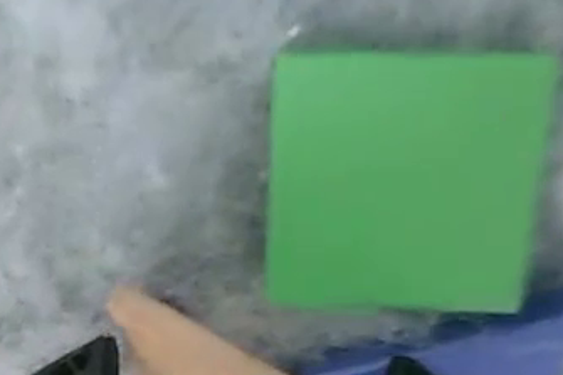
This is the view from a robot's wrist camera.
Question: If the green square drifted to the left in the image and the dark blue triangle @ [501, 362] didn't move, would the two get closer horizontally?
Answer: No

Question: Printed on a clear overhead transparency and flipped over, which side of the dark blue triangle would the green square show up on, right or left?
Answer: Right

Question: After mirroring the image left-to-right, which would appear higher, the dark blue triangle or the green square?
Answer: The green square

